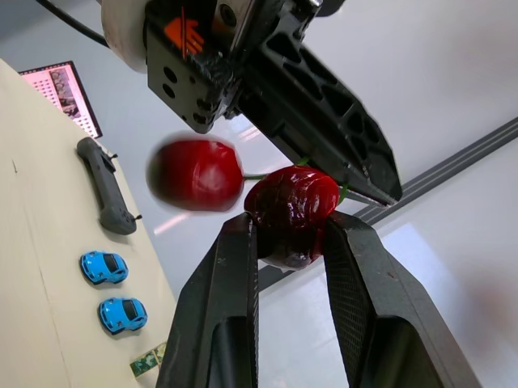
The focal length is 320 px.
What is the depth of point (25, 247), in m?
0.336
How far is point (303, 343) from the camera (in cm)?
73.2
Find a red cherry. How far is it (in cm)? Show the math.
Pixel: (195, 174)
Edge pixels: (147, 175), (242, 175)
Apparent size = 242 − 147 = 95 px
Real size ≈ 3.6 cm
Depth = focal length × real size / apparent size = 320 × 3.6 / 95 = 12.1 cm
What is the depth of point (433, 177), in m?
0.883
